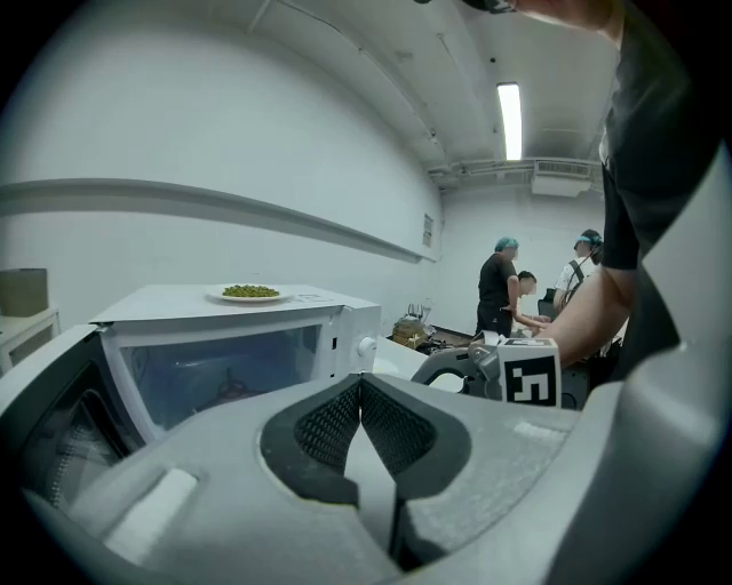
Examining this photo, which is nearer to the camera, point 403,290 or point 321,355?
point 321,355

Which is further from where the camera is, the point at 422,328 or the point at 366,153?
the point at 422,328

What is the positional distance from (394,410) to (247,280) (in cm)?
140.5

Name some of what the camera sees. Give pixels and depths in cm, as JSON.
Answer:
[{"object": "open white microwave", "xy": [340, 333], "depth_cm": 31.4}]

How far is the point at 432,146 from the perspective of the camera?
7.052 feet

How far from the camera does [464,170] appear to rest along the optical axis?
2.251m

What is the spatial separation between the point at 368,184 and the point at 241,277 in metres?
1.552

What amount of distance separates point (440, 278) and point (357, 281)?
7.563ft

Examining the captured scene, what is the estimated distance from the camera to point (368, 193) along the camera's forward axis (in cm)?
174.8

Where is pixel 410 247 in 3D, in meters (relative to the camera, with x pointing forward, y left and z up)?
(2.547, -0.715, 0.656)

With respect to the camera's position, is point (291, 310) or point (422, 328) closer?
point (291, 310)

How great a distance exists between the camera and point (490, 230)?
2829 millimetres

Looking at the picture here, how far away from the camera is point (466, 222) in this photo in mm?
3131

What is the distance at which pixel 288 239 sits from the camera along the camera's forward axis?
1.354 metres

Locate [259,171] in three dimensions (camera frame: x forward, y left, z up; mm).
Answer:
(946, 713, 814)

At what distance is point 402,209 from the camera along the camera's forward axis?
226.4 centimetres

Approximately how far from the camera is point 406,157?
2.210 m

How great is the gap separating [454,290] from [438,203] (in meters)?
1.857
